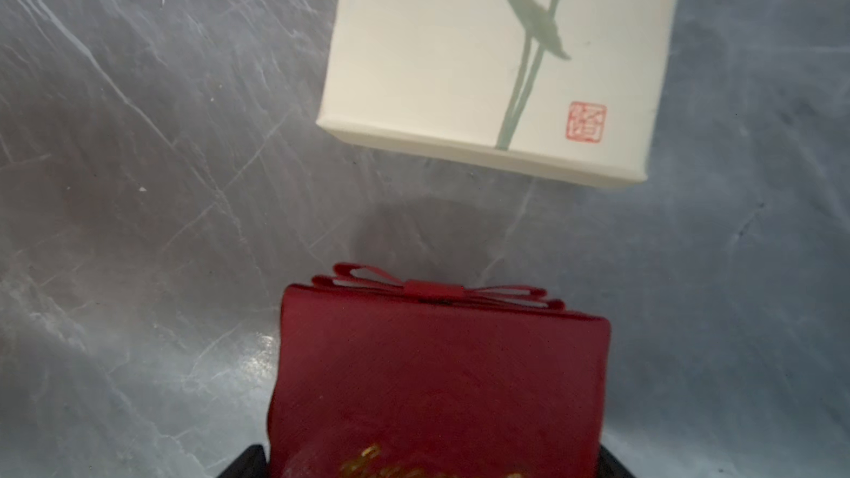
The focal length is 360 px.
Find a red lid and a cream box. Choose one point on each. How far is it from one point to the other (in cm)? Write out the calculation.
Red lid: at (432, 417), depth: about 8.6 cm
Cream box: at (490, 51), depth: about 9.3 cm
Offset across the image: about 8.6 cm
Depth offset = 9.3 - 8.6 = 0.7 cm
Total distance = sqrt(offset across the image^2 + depth offset^2) = sqrt(8.6^2 + 0.7^2) = 8.6 cm
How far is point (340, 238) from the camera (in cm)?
14.2
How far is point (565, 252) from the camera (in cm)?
13.1
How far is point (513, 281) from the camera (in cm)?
13.4
